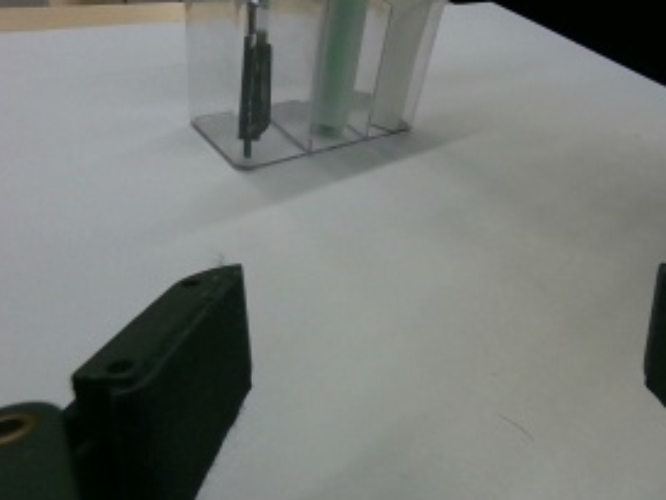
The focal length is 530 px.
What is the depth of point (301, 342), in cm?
19.9
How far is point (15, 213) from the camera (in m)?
0.216
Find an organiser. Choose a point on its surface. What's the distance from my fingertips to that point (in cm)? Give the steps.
Where the fingertips would meet: at (452, 291), depth ≈ 11.4 cm
Organiser: at (308, 42), depth ≈ 24.9 cm
Forward = object depth - fingertip depth = 24.9 - 11.4 = 13.5 cm
Right of the fingertips ≈ -5.6 cm
Down from the fingertips ≈ -10.8 cm
Total distance = √(forward² + right² + down²) = √(13.5² + (-5.6)² + (-10.8)²) = 18.2 cm
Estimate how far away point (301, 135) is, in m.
0.283
